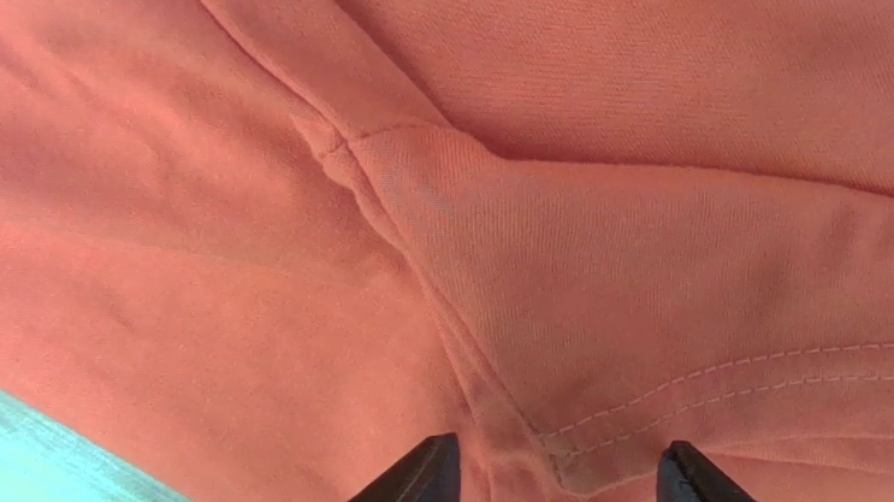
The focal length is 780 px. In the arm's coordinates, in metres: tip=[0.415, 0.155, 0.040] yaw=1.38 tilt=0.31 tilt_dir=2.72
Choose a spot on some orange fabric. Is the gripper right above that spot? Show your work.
Orange fabric: at (853, 207)
Where the gripper would land: (553, 443)
Offset right in the picture ≈ 0.056 m
Offset up in the picture ≈ 0.043 m
Picture right, in the arm's axes = (cos(yaw), sin(yaw)) = (cos(1.38), sin(1.38)) = (0.190, 0.982)
Picture up, in the arm's axes = (-sin(yaw), cos(yaw)) = (-0.982, 0.190)
Move = offset right × picture right + offset up × picture up = 0.056 × (0.190, 0.982) + 0.043 × (-0.982, 0.190) = (-0.032, 0.063) m
Goal = tip + move = (0.415, 0.155) + (-0.032, 0.063) = (0.383, 0.218) m
Distance to move = √((-0.032)² + 0.063²) = 0.071 m
Lined up (within 0.02 m)? 0.071 ≥ 0.02, so no
